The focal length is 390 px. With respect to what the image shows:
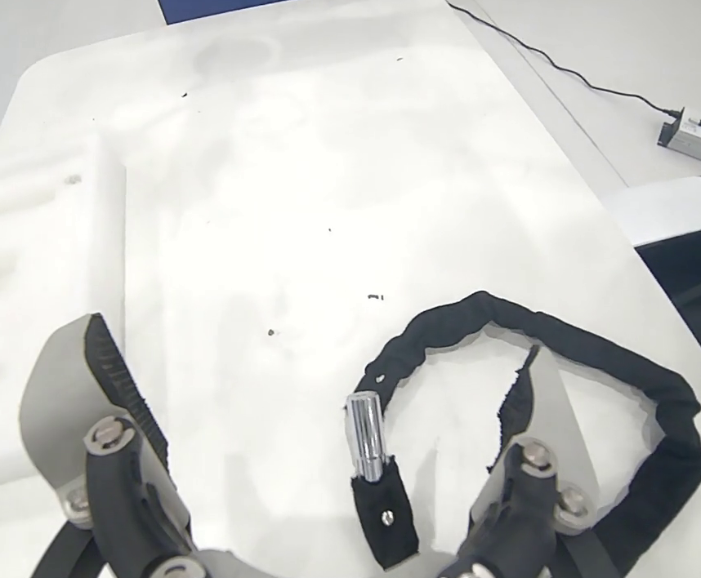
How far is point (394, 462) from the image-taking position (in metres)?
0.210

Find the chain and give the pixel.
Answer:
(669, 390)

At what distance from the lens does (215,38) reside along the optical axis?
0.534 metres

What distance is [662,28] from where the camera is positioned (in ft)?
5.565

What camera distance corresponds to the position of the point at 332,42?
1.677ft

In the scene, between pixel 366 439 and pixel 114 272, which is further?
pixel 114 272

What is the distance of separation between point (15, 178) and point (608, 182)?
4.617 ft

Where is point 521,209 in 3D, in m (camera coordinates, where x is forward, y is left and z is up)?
(0.344, -0.144, 0.067)

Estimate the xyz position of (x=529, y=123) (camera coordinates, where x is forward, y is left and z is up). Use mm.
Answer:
(408, -177, 163)

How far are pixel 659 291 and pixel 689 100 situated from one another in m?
1.639

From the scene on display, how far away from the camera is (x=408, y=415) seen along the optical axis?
24.7 cm

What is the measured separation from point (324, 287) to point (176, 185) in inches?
7.67

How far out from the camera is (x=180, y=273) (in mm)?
322

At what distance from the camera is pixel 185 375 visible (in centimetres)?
27.0

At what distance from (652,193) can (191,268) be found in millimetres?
796

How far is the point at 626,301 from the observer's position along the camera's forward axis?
290 millimetres

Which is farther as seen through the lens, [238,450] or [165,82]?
[165,82]

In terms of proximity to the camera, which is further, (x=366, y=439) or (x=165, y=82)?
(x=165, y=82)
